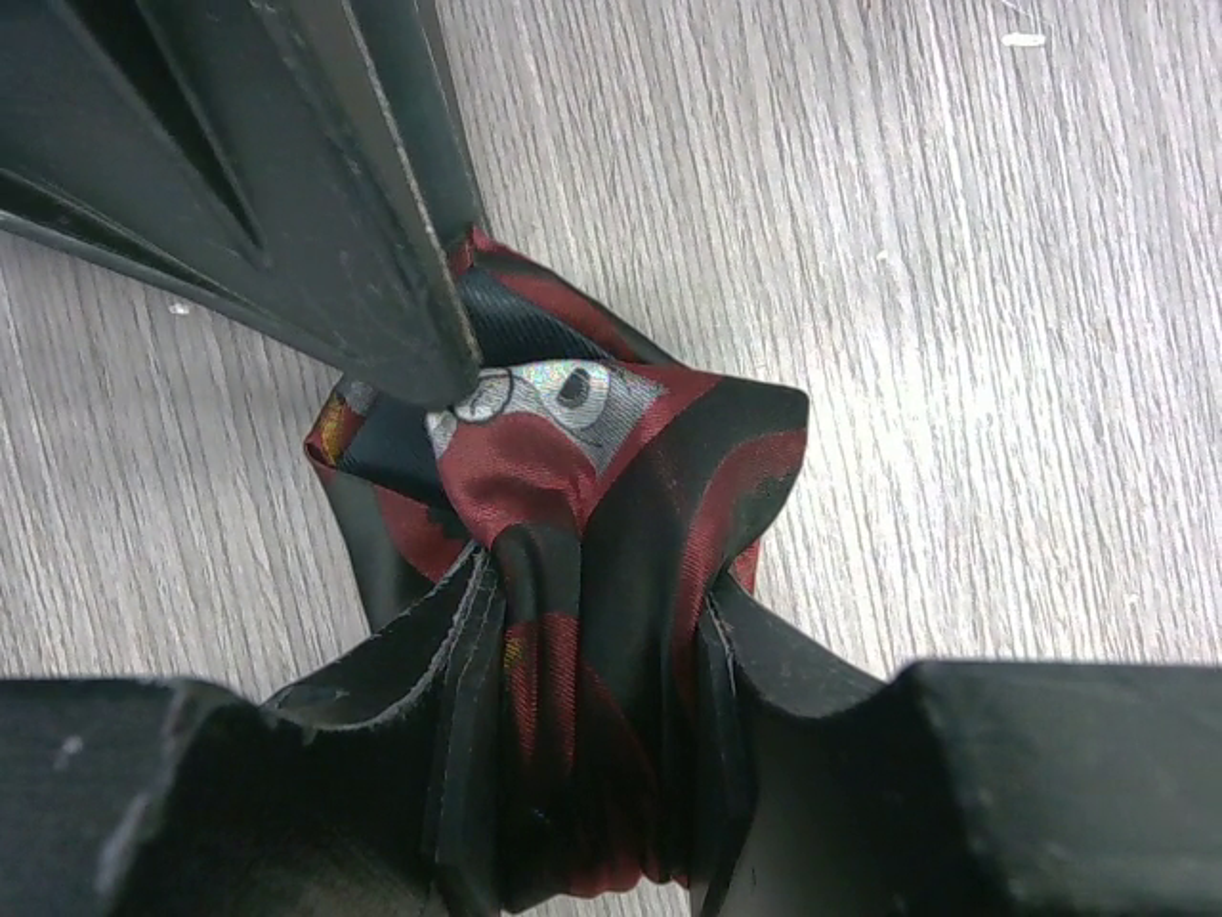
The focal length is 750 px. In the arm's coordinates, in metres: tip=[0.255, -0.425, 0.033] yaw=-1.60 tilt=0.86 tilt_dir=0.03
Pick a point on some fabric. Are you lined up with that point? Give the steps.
Fabric: pixel (617, 476)
Going straight down, the gripper lands at: (595, 554)
Offset right in the picture ≈ 0.006 m
Offset up in the picture ≈ 0.017 m
Picture right, in the arm's axes = (cos(yaw), sin(yaw)) = (cos(-1.60), sin(-1.60)) = (-0.029, -1.000)
Picture up, in the arm's axes = (-sin(yaw), cos(yaw)) = (1.000, -0.029)
Move = offset right × picture right + offset up × picture up = 0.006 × (-0.029, -1.000) + 0.017 × (1.000, -0.029) = (0.017, -0.006) m
New position = tip + move = (0.255, -0.425) + (0.017, -0.006) = (0.272, -0.431) m
Length of the move = √(0.017² + (-0.006)²) = 0.018 m
Lined up (within 0.02 m)? 0.018 < 0.02, so yes
